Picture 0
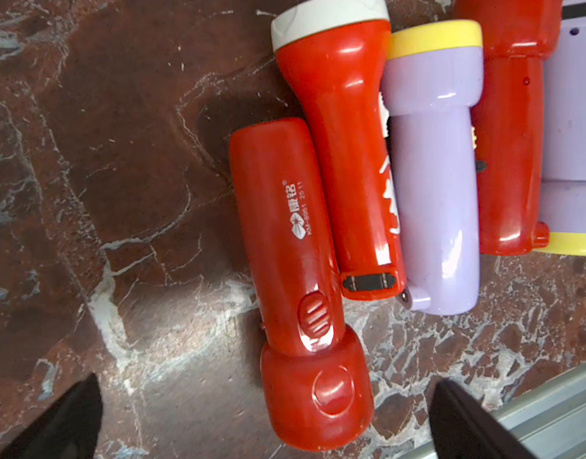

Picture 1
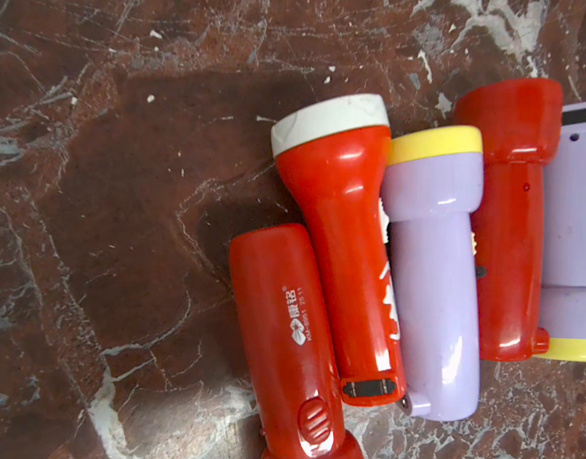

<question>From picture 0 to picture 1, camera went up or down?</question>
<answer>up</answer>
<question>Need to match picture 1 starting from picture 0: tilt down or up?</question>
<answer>up</answer>
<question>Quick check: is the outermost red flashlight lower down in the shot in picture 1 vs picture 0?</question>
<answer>yes</answer>
